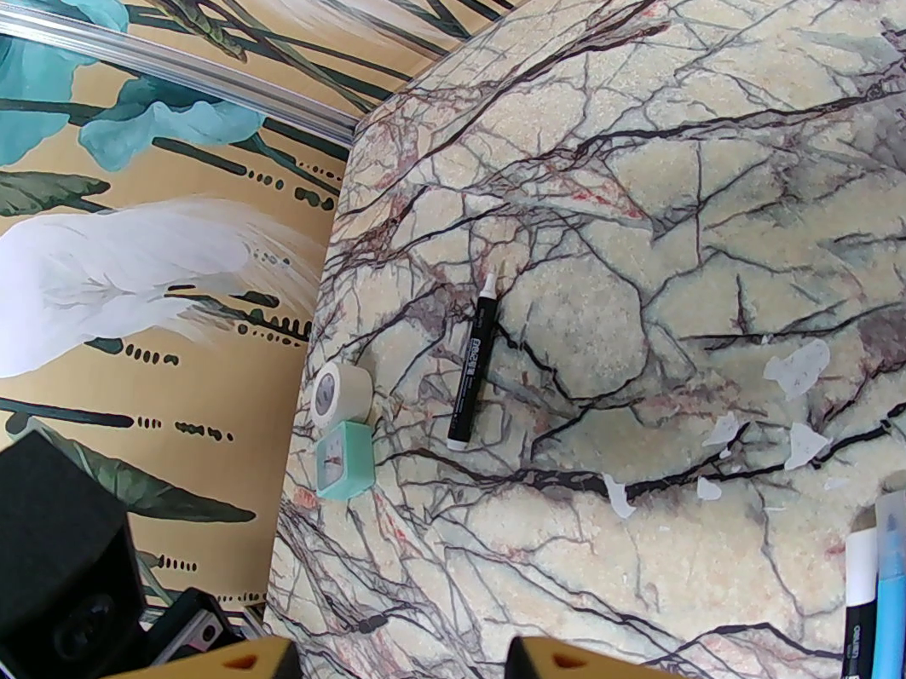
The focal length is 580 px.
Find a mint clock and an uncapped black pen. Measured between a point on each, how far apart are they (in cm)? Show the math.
Mint clock: pixel (342, 460), depth: about 51.1 cm
Uncapped black pen: pixel (475, 358), depth: about 41.0 cm
Gap across the image: about 14.4 cm
Depth gap = 51.1 - 41.0 = 10.1 cm
Total distance = sqrt(gap across the image^2 + depth gap^2) = sqrt(14.4^2 + 10.1^2) = 17.6 cm
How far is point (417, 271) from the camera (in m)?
0.53
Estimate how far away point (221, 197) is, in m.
0.75
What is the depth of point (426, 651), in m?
0.39
